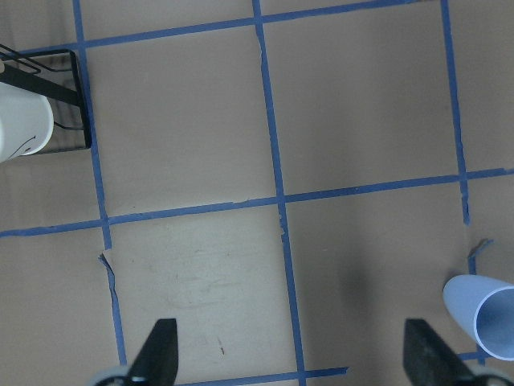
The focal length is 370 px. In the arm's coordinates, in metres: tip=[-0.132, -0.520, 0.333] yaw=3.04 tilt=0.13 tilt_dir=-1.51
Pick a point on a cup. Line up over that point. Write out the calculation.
Cup: pixel (479, 301)
Going straight down, the gripper lands at: (276, 241)
Error right in the image ≈ 0.216 m
Error up in the image ≈ -0.058 m
Image right, in the arm's axes = (cos(yaw), sin(yaw)) = (cos(3.04), sin(3.04)) = (-0.995, 0.101)
Image up, in the arm's axes = (-sin(yaw), cos(yaw)) = (-0.101, -0.995)
Move = error right · image right + error up · image up = 0.216 · (-0.995, 0.101) + (-0.058) · (-0.101, -0.995) = (-0.209, 0.080) m
New position = tip + move = (-0.132, -0.520) + (-0.209, 0.080) = (-0.341, -0.440) m
Distance to move = √((-0.209)² + 0.080²) = 0.224 m
Already lined up (within 0.02 m)? 0.224 ≥ 0.02, so no
